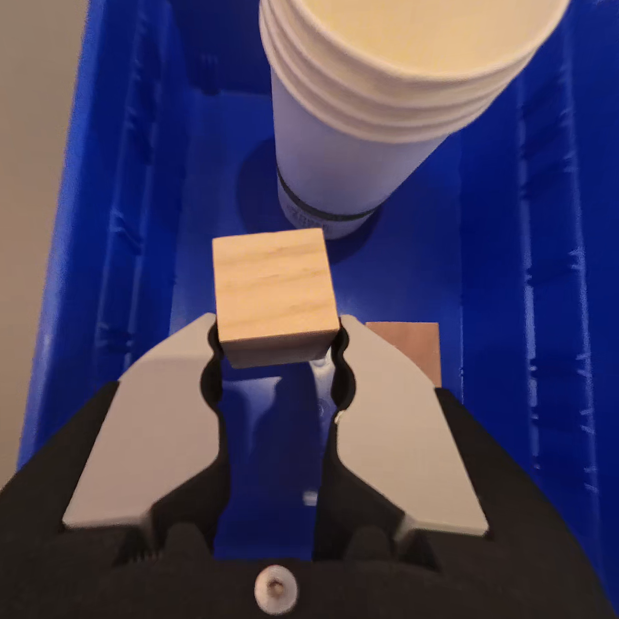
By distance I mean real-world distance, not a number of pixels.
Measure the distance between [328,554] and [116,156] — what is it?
20.6 centimetres

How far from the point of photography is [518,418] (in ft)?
0.607

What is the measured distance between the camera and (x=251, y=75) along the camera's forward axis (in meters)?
0.238

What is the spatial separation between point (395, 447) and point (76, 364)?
10.8cm

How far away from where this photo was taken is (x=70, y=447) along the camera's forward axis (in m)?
0.067

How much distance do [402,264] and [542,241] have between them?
7.3cm

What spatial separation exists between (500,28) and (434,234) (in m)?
0.138

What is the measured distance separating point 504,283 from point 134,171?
196 mm

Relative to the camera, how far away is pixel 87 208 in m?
0.123

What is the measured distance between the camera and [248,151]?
0.240 m

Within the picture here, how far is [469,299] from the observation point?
232 millimetres

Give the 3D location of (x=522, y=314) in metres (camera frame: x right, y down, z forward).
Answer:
(0.107, 0.005, 0.192)

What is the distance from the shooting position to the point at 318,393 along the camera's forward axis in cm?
21.1

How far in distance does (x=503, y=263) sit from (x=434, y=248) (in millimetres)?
45

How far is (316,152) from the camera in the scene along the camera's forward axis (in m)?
0.149

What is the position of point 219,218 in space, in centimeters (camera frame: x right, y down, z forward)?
(-5.9, -5.5, 22.6)

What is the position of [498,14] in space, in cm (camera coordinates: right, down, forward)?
(5.3, -8.3, 11.6)

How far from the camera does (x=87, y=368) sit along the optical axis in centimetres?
12.1
